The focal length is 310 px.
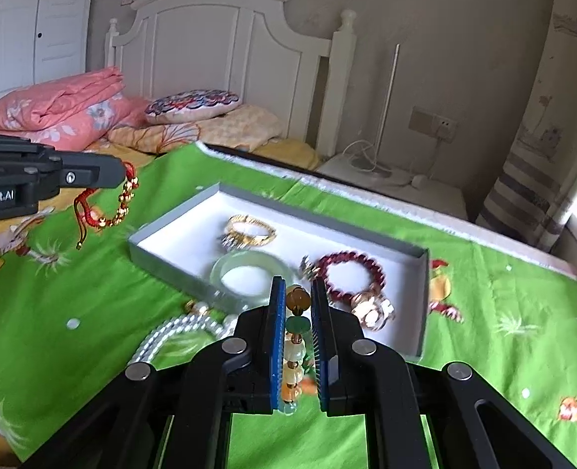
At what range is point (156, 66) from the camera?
1.351 metres

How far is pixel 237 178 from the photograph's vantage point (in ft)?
1.665

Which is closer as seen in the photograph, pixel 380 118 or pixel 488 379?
pixel 488 379

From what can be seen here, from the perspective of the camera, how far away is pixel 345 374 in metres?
0.068

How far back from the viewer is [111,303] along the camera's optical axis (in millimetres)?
252

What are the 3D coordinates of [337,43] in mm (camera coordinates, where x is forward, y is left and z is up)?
(948, -175, 687)

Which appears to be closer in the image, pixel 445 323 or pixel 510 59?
pixel 445 323

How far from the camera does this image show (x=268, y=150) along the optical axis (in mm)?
1064

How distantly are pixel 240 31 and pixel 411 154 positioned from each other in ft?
2.864

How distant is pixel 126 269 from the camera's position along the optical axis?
0.292 m

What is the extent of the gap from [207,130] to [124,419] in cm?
100.9

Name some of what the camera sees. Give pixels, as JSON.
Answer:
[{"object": "red cord bracelet", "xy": [106, 207]}, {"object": "multicoloured bead bracelet", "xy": [295, 330]}]

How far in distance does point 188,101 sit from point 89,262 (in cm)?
85.4

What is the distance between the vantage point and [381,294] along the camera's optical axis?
304 mm

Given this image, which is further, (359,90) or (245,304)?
(359,90)

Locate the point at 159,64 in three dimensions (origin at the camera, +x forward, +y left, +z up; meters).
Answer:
(1.339, 0.686, 0.876)

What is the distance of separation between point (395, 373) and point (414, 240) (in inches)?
15.12

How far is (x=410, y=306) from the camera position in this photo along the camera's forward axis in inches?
11.74
